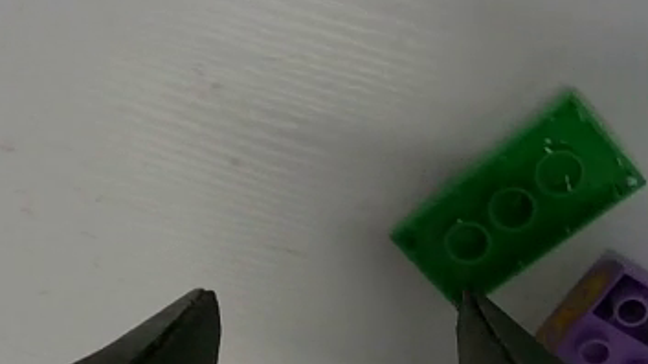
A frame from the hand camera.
How far sideways must you move the gripper to be aligned with the bright green brick @ x=518, y=199?
I'd say 0.047 metres right.
Say whether the purple brick @ x=628, y=328 is less than 0.058 metres from the pincer tips. Write 1 for yes and 0 for no.
0
Would the bright green brick @ x=518, y=199 remain out ahead of the end effector after it moves 0.03 metres forward? Write 1 for yes and 0 for no.
1
